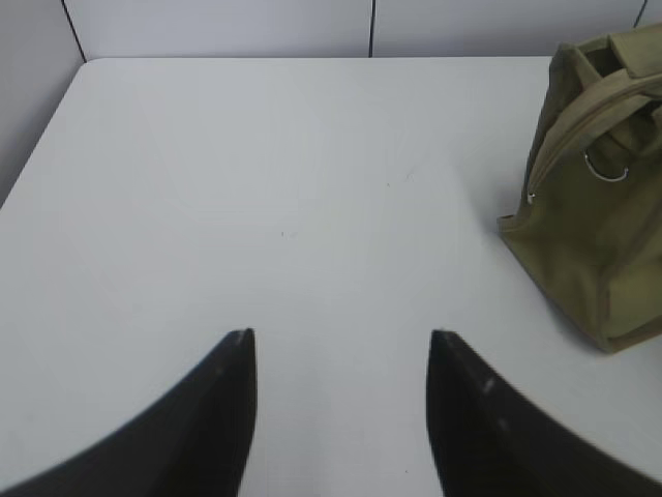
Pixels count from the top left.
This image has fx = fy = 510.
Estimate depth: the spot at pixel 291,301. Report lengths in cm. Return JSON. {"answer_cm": 42.7}
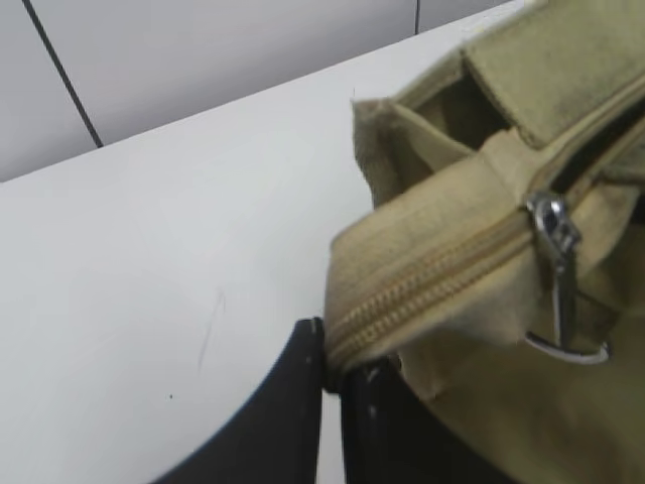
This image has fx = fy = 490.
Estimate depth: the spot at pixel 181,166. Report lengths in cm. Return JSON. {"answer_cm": 41.7}
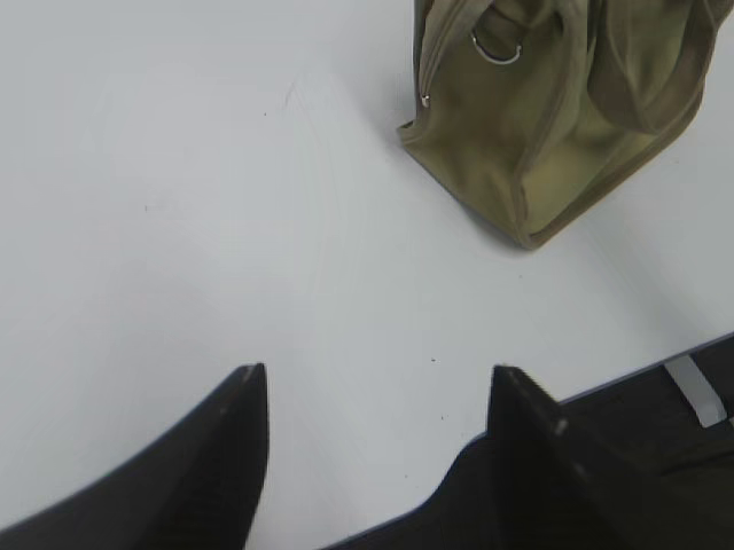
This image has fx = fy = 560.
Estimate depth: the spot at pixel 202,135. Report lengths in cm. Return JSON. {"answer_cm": 46.6}
